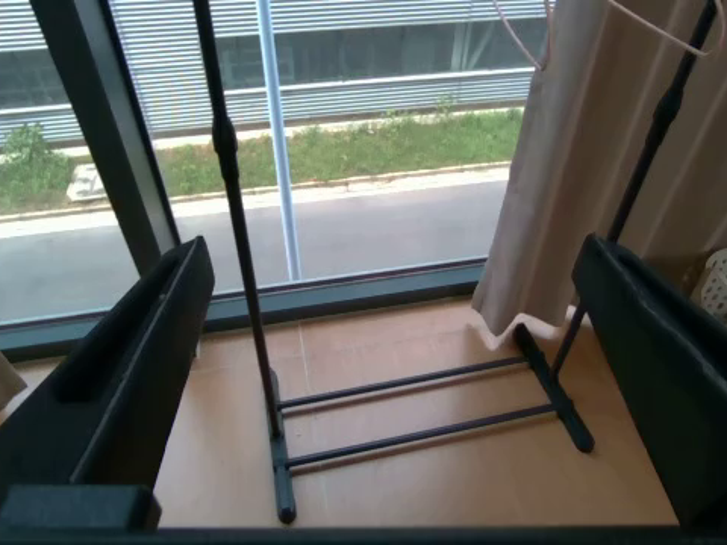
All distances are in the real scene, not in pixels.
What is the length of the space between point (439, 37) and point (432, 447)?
1.022 metres

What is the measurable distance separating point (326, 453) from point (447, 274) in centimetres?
73.7

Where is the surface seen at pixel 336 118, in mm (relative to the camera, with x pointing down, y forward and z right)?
(-406, 1305, -71)

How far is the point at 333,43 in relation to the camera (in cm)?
116.7

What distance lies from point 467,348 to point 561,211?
0.506 m

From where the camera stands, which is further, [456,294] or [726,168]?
[456,294]

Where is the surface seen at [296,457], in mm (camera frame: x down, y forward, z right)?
(454, 1206, -166)

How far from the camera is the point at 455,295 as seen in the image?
1670mm

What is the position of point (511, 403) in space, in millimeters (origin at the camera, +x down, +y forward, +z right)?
(360, 1359, 404)

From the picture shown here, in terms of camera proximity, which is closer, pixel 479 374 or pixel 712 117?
pixel 712 117

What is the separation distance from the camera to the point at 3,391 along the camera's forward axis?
130.7 cm

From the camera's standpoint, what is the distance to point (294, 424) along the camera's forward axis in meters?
1.288

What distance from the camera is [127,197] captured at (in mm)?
1102

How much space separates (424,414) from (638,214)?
0.743 metres

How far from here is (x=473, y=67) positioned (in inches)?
50.38

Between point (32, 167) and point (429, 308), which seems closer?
point (32, 167)

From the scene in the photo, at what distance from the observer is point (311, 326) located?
1550mm

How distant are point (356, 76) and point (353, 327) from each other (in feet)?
2.418

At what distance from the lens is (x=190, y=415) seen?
1313mm

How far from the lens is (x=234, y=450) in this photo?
4.069 feet

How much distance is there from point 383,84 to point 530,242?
55.2 centimetres
